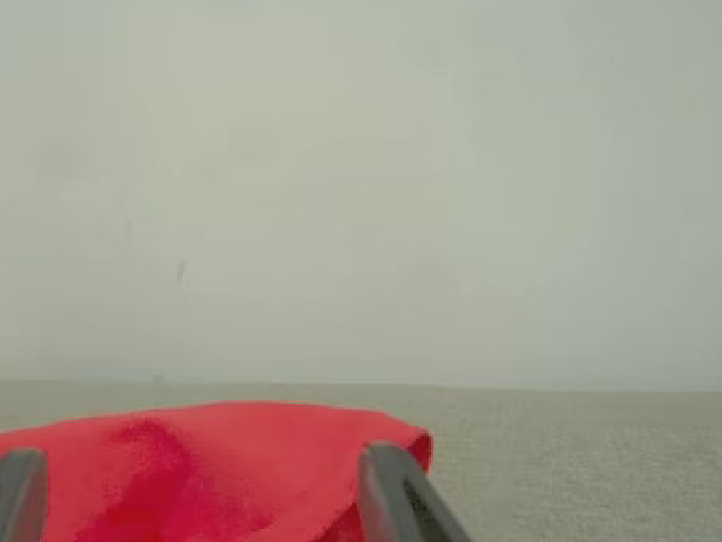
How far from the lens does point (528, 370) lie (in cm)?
57.4

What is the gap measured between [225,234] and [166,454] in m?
0.373

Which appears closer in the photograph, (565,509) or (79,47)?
(565,509)

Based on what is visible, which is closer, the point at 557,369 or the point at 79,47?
the point at 79,47

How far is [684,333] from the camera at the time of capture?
557 mm

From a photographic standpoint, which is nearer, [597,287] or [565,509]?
[565,509]

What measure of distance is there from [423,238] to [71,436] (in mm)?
376

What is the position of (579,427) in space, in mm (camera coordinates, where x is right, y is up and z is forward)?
(98, -70, 365)

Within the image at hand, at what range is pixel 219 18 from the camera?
1.691 feet

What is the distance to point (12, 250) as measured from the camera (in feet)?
1.880

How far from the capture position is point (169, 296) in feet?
1.890

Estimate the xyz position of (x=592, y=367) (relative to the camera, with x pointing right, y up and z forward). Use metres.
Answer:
(0.158, -0.068, 0.569)

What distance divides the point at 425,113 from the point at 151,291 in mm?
223

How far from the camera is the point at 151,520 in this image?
0.625 feet

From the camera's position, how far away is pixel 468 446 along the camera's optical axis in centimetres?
34.9

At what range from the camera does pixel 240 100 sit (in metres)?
0.530

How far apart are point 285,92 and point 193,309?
0.533 ft

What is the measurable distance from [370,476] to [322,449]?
102 millimetres

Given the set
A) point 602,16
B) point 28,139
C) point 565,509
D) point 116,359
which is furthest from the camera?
point 116,359

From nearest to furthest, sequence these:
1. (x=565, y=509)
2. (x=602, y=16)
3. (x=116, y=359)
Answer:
(x=565, y=509) → (x=602, y=16) → (x=116, y=359)

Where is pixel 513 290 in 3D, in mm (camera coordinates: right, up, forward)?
(101, -15, 556)

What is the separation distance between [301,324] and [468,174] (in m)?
0.149

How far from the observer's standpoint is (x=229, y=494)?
7.40 inches
